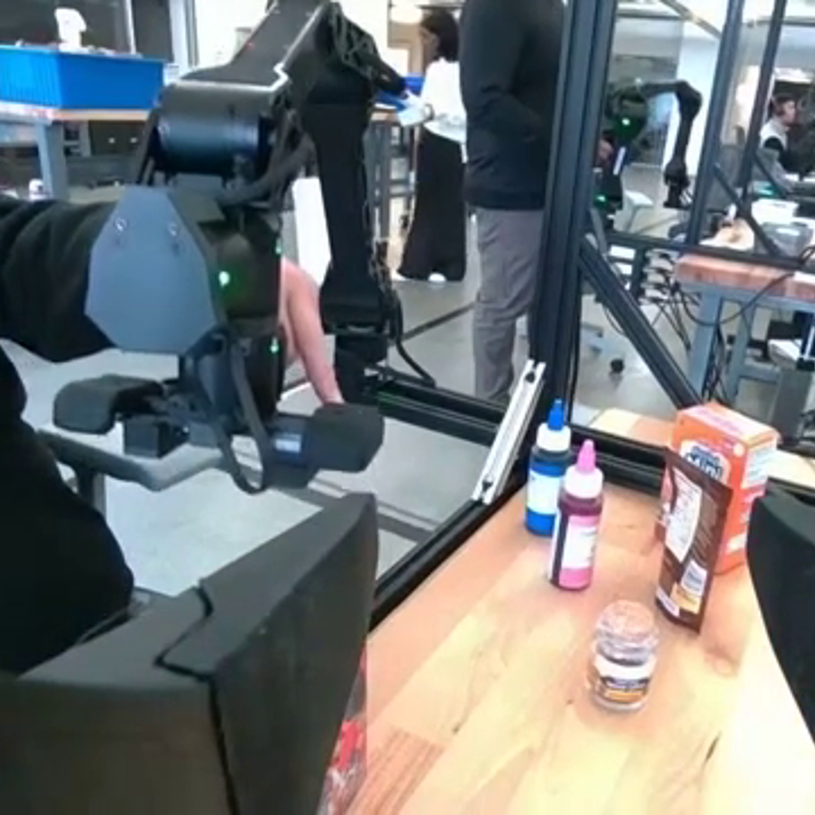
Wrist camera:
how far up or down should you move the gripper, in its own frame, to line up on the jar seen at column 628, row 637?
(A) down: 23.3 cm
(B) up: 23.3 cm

A

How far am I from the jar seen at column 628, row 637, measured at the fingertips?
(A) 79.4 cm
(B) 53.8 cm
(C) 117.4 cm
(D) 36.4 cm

D

